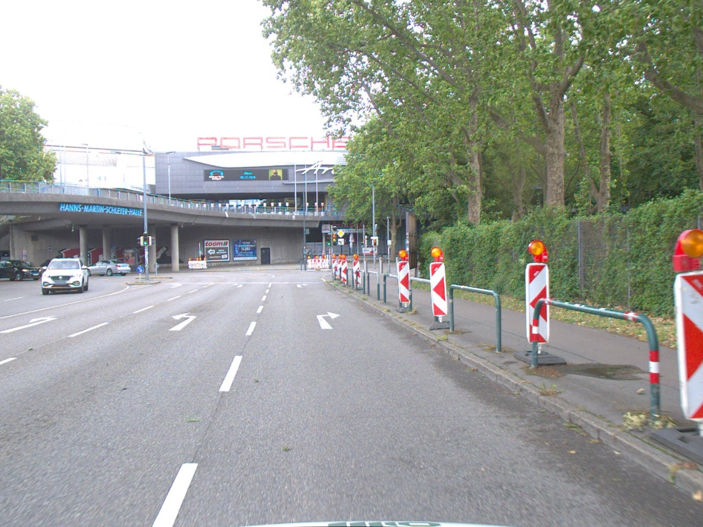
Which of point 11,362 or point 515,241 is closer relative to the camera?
point 11,362

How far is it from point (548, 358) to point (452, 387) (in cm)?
158

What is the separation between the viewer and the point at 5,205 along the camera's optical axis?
51649 millimetres

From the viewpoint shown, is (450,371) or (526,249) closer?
(450,371)

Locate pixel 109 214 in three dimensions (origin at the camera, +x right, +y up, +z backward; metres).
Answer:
(-21.90, 4.25, -63.96)

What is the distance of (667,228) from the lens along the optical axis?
12990 millimetres

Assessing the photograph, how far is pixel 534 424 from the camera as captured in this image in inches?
259

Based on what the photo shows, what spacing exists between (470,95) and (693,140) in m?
7.48

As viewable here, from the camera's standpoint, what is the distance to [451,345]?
11587mm

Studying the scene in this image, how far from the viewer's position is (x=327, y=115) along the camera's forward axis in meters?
40.5

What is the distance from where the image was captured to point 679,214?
502 inches

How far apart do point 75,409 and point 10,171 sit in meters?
76.9

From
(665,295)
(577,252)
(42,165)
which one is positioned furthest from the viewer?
(42,165)

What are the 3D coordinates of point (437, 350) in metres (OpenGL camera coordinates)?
(1.43, -1.38, -11.80)

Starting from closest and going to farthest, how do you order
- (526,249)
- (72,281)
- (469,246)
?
(526,249) → (469,246) → (72,281)

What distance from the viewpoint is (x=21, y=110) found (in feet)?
256

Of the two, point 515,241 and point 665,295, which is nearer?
point 665,295

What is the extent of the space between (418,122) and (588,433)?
25187 mm

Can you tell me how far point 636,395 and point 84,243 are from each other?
79.5 metres

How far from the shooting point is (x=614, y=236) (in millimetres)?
15475

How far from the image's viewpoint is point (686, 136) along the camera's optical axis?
44.9 feet

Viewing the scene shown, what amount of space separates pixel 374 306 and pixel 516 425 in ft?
48.8

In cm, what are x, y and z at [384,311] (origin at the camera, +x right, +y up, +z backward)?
(89, -124, -1925)
